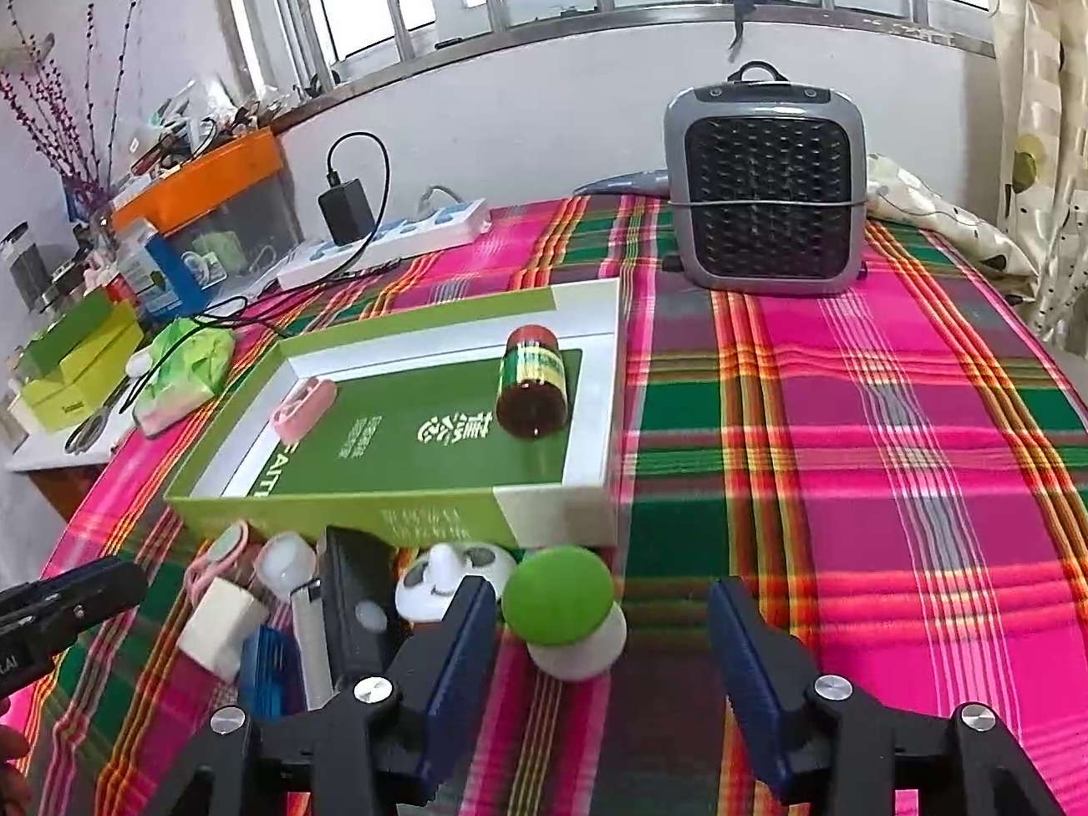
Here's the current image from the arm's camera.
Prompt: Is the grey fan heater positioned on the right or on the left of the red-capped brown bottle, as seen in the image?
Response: Right

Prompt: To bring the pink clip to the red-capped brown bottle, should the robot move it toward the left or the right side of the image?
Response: Right

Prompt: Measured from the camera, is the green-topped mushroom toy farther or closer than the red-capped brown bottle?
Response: Closer

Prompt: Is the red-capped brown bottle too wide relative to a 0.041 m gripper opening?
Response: No

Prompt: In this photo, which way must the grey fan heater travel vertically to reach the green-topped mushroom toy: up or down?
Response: Down

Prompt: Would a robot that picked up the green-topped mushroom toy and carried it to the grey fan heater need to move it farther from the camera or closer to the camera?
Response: Farther

